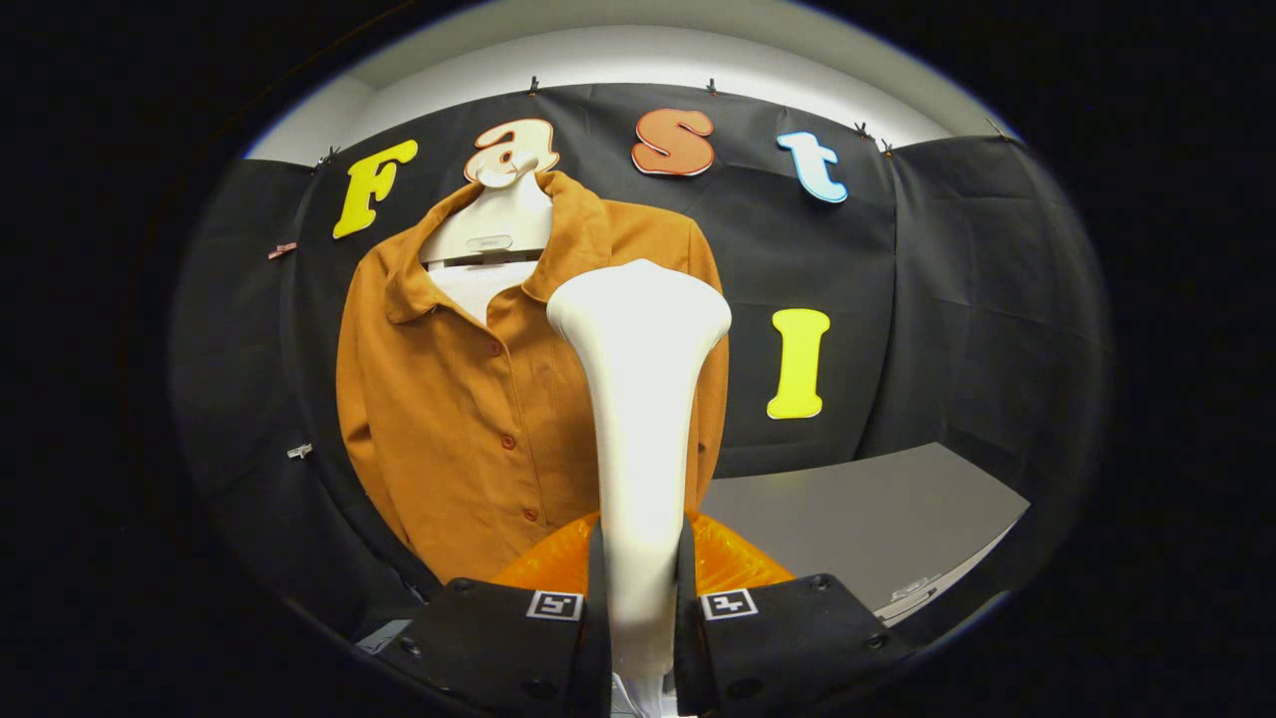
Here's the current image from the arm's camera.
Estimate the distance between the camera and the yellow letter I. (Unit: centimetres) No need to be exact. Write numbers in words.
Seventy-six centimetres.
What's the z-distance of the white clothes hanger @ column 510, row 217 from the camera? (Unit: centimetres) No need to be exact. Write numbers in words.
Twenty-seven centimetres.
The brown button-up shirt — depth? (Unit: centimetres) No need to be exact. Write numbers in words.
Twenty-nine centimetres.
